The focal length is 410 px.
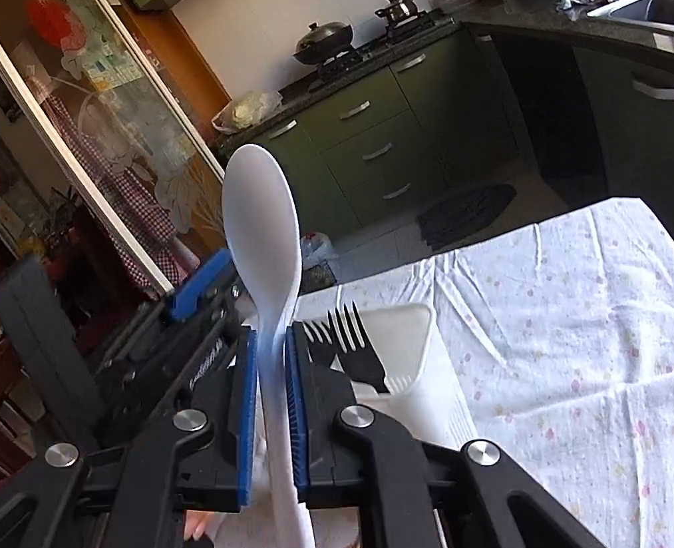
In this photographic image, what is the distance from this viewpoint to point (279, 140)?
1.772 meters

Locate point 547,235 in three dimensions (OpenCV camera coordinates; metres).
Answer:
(0.246, -0.039, 0.431)

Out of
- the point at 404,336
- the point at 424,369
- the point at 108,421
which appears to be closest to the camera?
the point at 108,421

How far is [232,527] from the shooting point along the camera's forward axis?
0.325m

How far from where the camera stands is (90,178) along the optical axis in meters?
1.026

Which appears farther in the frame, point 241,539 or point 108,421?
point 241,539

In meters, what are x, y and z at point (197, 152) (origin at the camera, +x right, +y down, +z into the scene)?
(-0.601, -0.529, 1.662)

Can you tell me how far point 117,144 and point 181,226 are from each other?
1.246 feet

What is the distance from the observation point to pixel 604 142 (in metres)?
0.837

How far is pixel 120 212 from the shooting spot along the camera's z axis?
3.659ft

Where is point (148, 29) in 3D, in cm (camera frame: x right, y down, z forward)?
(-89.5, -121.5, 161.6)

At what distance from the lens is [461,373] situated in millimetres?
358

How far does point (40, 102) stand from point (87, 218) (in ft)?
2.229

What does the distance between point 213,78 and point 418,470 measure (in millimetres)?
2418

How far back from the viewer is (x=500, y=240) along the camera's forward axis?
1.550 ft

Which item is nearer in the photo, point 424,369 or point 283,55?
point 424,369

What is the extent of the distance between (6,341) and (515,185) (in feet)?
7.914

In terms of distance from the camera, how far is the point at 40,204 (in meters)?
2.631

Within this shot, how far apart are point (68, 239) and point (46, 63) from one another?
4.223 feet

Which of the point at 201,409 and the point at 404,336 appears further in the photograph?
the point at 404,336

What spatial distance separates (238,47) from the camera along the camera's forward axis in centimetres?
198.9

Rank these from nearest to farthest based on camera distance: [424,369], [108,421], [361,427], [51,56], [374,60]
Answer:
1. [361,427]
2. [108,421]
3. [424,369]
4. [51,56]
5. [374,60]

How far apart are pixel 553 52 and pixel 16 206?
3.750 m
